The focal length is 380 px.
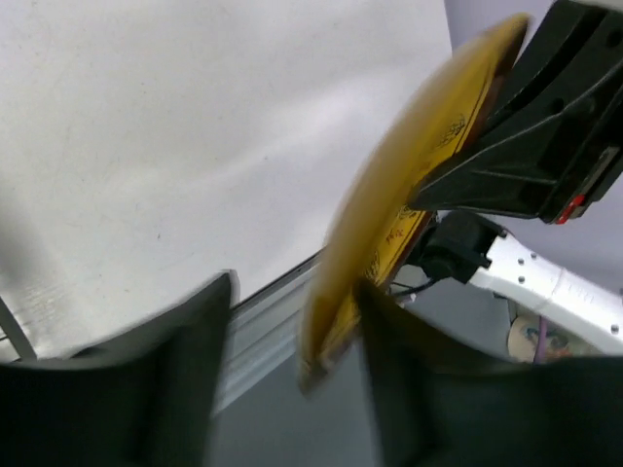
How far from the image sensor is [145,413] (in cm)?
7.4

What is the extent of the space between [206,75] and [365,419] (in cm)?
53.7

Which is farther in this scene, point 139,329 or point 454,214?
point 454,214

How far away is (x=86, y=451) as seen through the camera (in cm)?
6.1

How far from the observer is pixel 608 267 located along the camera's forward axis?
0.65m

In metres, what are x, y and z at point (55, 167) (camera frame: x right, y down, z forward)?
(-0.216, -0.058, 0.320)

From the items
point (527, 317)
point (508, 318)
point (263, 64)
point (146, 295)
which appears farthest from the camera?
point (508, 318)

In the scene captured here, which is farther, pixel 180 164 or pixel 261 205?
pixel 261 205

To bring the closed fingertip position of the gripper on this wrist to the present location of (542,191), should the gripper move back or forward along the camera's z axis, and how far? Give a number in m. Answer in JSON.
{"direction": "forward", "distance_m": 0.063}

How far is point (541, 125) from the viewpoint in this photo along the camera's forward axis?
0.19m

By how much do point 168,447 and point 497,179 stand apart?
19.9 centimetres

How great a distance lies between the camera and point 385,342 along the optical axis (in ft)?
0.33

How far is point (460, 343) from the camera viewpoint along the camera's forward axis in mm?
82

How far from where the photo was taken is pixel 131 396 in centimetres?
6.9

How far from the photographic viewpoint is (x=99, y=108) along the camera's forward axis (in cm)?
33.4

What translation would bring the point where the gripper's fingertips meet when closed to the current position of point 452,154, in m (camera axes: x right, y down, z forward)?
(0.080, -0.060, 0.049)

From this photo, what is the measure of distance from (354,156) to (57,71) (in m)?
0.34

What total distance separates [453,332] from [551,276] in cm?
31.9

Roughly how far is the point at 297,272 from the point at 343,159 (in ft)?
0.54

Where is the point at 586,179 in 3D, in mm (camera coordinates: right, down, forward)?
(145, -30, 198)

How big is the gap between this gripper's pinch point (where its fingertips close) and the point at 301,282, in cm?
34.4

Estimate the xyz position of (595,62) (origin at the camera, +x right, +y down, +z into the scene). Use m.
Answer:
(0.131, -0.079, 0.173)

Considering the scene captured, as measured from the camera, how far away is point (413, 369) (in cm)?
7.4

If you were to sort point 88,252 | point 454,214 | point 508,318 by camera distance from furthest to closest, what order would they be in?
point 508,318, point 454,214, point 88,252

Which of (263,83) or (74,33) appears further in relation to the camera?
(263,83)

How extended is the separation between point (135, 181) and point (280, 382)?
11.92 inches

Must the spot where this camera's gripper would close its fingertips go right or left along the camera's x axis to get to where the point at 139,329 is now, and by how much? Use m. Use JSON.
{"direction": "left", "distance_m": 0.035}
